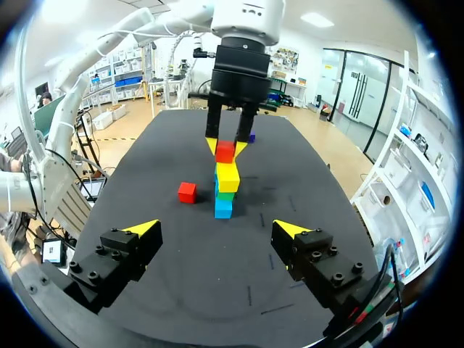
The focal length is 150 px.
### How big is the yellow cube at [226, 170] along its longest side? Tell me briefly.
5.0 cm.

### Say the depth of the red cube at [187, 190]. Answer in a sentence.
That's 29.6 cm.

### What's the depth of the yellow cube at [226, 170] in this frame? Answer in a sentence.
I'd estimate 25.9 cm.

